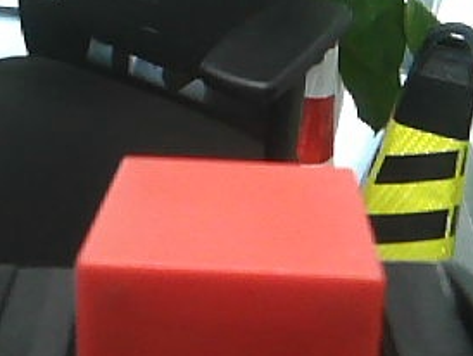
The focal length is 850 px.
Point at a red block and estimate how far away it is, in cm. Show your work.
Location: (230, 280)
Edges: (75, 331), (379, 349)
Apparent size = √((379 - 75)² + (349 - 331)²) = 305 px
Actual size ≈ 3.0 cm
Distance = focal length · actual size / apparent size = 850 · 3.0 / 305 = 8.4 cm
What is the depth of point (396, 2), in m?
1.379
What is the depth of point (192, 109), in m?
1.178
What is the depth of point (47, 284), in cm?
9.6
